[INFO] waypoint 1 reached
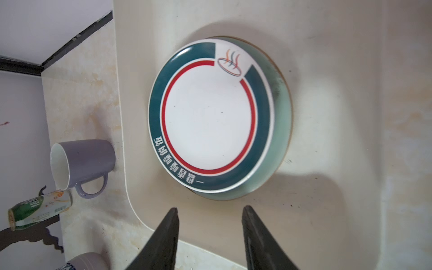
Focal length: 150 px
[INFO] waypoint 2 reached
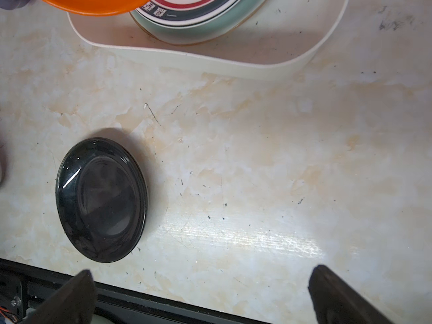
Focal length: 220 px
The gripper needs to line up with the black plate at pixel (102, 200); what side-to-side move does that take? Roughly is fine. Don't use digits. fourteen centimetres to the left
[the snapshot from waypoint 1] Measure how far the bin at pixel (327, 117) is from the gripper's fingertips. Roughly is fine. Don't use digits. sixteen centimetres
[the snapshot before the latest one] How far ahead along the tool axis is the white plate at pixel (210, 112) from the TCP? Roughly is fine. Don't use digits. thirteen centimetres
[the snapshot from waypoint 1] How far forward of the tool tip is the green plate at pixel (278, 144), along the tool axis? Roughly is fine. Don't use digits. eight centimetres
